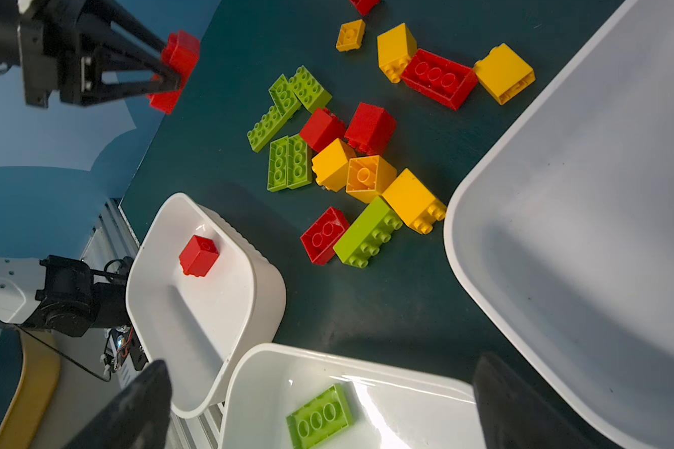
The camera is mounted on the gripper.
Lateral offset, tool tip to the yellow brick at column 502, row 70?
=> right: 16.1 centimeters
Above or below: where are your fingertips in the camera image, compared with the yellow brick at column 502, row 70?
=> below
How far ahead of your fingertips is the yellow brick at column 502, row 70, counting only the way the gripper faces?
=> 23.2 centimeters
